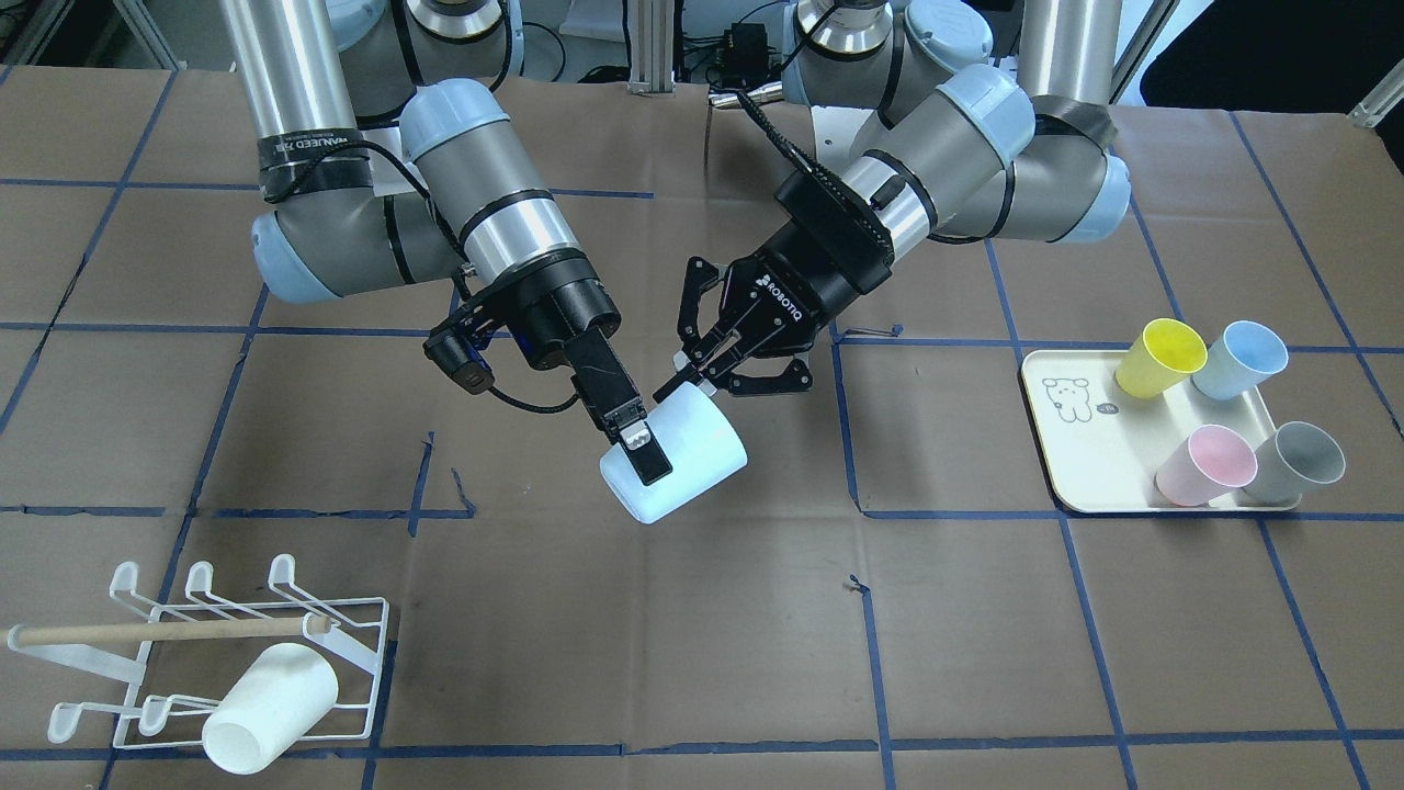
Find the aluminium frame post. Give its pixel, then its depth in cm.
(650, 22), 109.1 cm
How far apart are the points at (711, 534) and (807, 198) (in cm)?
46.7
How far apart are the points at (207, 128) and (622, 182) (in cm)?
61.1
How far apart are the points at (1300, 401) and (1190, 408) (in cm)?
15.7
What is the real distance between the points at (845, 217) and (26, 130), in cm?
126.0
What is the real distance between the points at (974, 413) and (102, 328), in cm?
108.1
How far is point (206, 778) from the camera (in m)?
0.70
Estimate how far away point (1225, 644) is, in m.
0.81
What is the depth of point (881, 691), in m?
0.77
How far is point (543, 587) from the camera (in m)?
0.80
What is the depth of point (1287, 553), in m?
0.87
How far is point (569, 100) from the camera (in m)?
1.18
